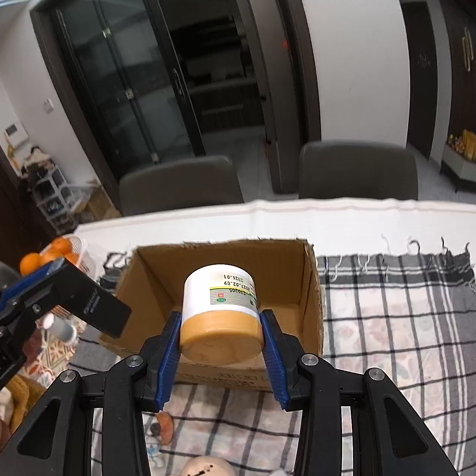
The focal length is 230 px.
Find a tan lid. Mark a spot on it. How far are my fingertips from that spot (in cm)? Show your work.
Where the fingertips would meet: pixel (222, 321), depth ≈ 12.9 cm
Tan lid: pixel (221, 338), depth ≈ 9.2 cm
Ahead = object depth - fingertip depth = 9.2 - 12.9 = -3.7 cm
Right of the fingertips ≈ -0.1 cm
Down from the fingertips ≈ -0.3 cm
Total distance = √(ahead² + right² + down²) = √((-3.7)² + (-0.1)² + (-0.3)²) = 3.7 cm
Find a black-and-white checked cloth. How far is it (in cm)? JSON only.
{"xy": [396, 298], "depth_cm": 30.9}
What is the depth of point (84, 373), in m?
0.347
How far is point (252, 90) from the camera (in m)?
2.423
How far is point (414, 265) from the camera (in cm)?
33.3
